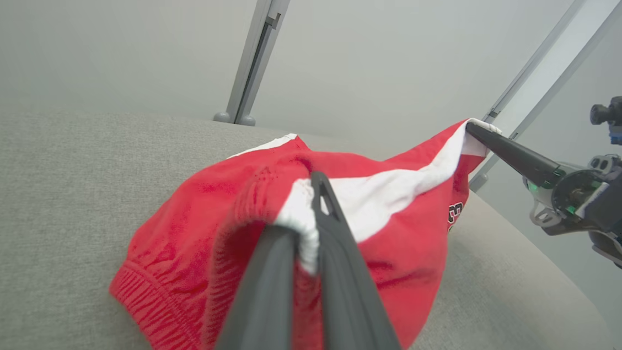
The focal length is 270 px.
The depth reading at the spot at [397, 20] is 69.2 centimeters.
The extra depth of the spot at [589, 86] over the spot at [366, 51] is 11.2 centimeters.
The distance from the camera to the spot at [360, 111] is 85.5 centimeters.
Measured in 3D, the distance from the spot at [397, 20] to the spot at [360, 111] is 27.4 centimeters.
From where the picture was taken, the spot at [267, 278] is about 6.3 centimeters away.
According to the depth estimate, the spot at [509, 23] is 85.2 centimeters from the camera.
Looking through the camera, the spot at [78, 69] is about 48.6 centimeters away.
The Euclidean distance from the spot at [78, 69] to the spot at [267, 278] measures 64.1 centimeters.
